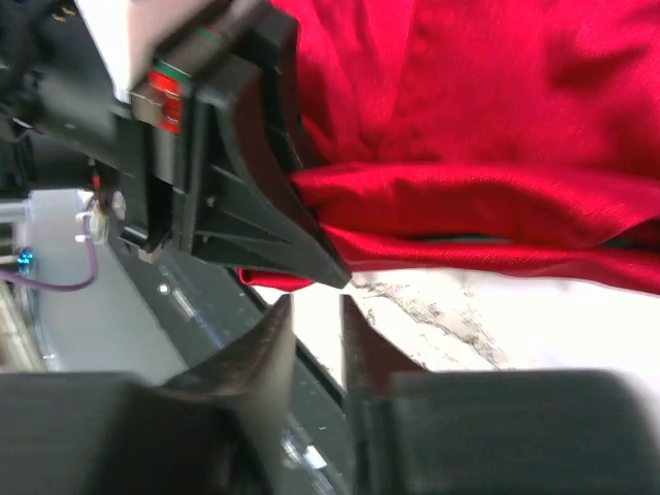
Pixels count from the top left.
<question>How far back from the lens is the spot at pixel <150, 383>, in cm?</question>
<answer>44.4 cm</answer>
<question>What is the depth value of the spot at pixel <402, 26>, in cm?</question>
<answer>18.0 cm</answer>
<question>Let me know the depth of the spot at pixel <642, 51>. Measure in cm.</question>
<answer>12.8 cm</answer>
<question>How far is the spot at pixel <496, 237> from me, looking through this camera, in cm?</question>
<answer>14.6 cm</answer>
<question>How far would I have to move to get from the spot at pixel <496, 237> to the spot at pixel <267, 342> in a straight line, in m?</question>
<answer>0.093 m</answer>
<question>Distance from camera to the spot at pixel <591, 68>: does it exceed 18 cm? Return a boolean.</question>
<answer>False</answer>
